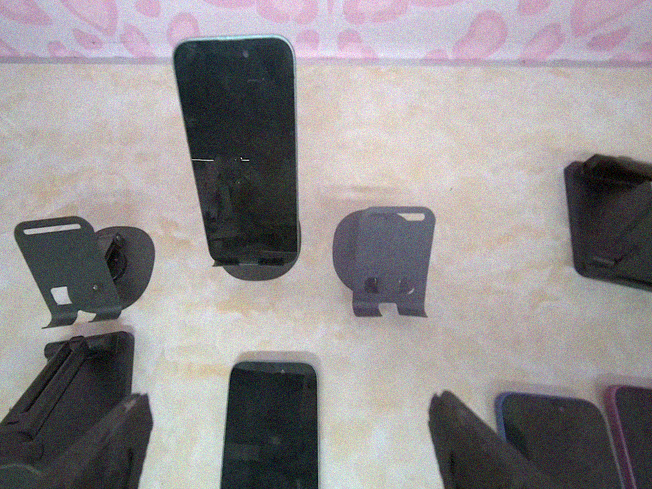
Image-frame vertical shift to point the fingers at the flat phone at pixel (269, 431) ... Down.
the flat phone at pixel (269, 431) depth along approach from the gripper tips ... 3.3 inches.
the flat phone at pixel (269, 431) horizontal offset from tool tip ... Left by 0.5 inches.
